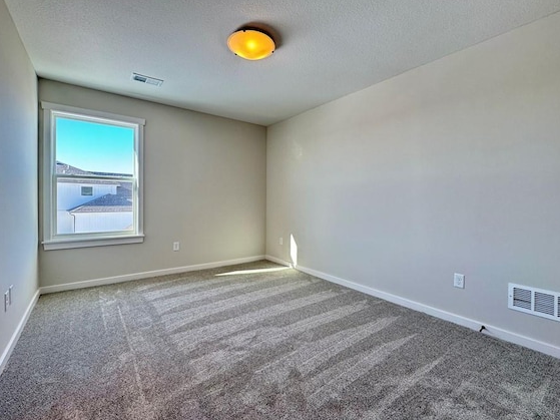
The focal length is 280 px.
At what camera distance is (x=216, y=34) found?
7.07ft

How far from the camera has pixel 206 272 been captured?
4.05 metres

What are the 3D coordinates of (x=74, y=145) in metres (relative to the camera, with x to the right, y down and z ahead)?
(-2.44, -0.77, 3.28)

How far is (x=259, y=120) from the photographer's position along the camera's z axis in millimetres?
4515

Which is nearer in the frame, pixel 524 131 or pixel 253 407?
pixel 253 407

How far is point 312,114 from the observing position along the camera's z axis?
3929 millimetres

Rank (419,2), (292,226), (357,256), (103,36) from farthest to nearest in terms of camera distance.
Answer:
(292,226)
(357,256)
(103,36)
(419,2)

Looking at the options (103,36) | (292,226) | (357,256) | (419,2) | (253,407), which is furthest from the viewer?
(292,226)

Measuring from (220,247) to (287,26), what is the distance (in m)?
3.24

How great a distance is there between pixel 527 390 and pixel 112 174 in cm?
432

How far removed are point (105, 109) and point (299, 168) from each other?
2.64 metres

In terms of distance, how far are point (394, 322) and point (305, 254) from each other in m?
1.78

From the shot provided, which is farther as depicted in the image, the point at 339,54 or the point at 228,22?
the point at 339,54

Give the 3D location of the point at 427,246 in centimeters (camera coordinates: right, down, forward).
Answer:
(143, 35, 267)

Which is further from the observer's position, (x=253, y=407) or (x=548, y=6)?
(x=548, y=6)

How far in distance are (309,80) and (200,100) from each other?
150 centimetres

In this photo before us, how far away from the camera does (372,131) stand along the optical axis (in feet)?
10.2

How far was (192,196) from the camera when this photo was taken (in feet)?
13.5

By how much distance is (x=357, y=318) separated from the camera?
2566 mm

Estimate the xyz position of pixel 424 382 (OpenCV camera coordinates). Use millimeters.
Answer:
(872, 1037, 1683)

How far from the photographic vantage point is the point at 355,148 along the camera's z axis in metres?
3.32

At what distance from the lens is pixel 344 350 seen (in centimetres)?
203

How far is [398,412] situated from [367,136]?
8.52 ft
